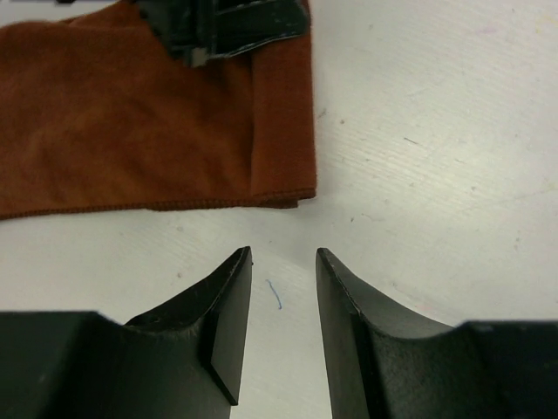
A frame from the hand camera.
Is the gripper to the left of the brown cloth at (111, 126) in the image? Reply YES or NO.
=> NO
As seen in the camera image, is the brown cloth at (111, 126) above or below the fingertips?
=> above
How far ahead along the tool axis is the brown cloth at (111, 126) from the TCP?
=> 0.125 metres
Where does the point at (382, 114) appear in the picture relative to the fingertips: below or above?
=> above
